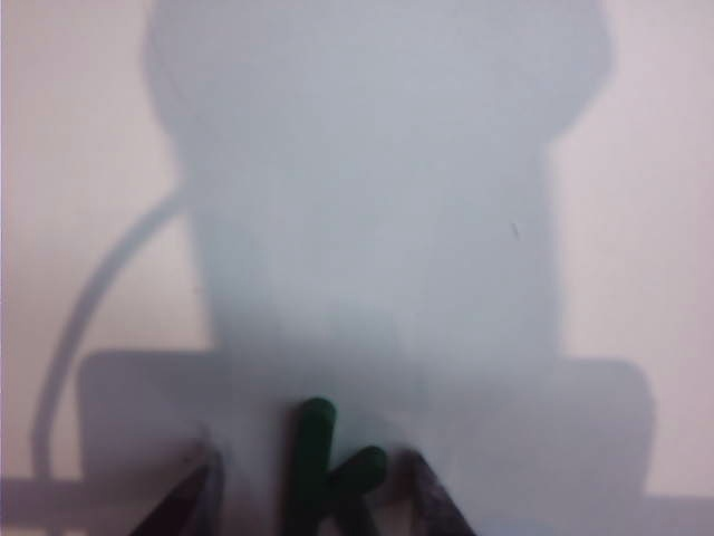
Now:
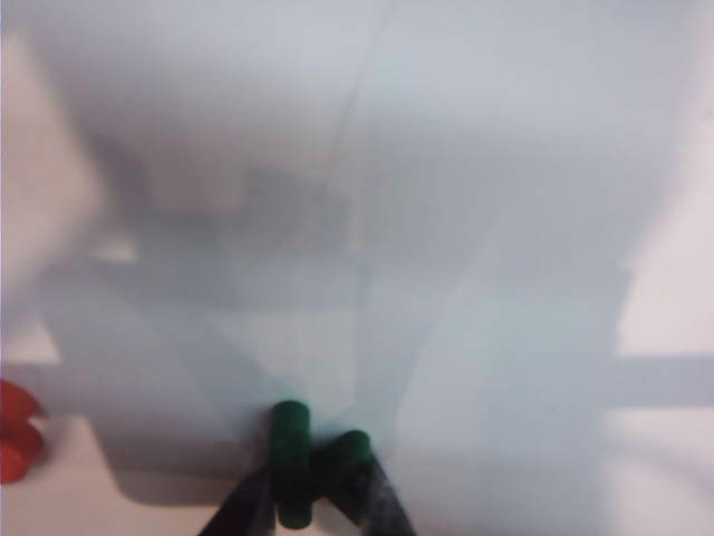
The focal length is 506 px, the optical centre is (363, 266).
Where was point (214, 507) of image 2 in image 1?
on the gripper
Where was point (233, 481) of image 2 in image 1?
on the gripper
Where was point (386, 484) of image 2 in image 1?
on the gripper
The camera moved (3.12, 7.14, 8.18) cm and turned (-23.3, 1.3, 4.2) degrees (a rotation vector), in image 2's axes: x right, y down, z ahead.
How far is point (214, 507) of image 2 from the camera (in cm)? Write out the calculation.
Match in image 1: it moves with the camera, so can't triangulate
Depth ≈ 10.4 cm
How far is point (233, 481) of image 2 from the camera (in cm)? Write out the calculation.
Match in image 1: it moves with the camera, so can't triangulate
Depth ≈ 10.0 cm
